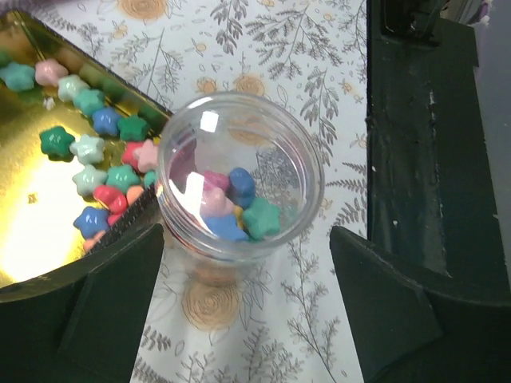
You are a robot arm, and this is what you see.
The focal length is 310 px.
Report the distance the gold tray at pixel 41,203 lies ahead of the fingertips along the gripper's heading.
about 5.3 centimetres
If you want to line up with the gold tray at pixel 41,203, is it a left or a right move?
left
